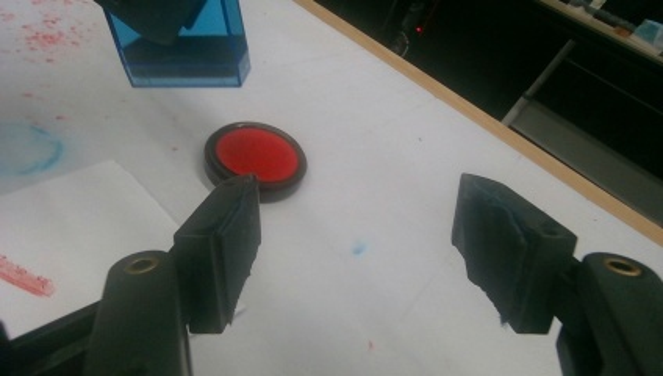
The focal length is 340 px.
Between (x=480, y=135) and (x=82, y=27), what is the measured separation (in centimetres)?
40.1

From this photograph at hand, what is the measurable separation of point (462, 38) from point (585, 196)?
55.69 inches

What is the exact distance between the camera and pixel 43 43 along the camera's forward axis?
261 millimetres

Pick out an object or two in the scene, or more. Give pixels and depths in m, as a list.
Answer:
- blue stamp (183, 47): 0.139 m

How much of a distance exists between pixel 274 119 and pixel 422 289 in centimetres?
17.5

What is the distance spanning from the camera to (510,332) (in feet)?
0.681

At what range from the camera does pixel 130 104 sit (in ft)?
0.800

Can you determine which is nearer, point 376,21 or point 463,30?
point 463,30

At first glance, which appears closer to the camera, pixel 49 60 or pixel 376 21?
pixel 49 60

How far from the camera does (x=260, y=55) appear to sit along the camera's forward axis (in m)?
0.355

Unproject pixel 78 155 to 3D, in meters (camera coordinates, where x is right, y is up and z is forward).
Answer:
(-0.149, 0.019, 0.200)

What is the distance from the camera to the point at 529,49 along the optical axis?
54.44 inches

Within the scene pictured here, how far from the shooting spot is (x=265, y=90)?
311 millimetres

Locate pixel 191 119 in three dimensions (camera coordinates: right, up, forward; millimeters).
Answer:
(-104, 50, 253)

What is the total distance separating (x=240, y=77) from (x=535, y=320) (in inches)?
5.45

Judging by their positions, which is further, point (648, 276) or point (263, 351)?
point (263, 351)

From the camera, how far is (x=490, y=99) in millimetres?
1556

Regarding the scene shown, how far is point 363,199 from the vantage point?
0.250 metres
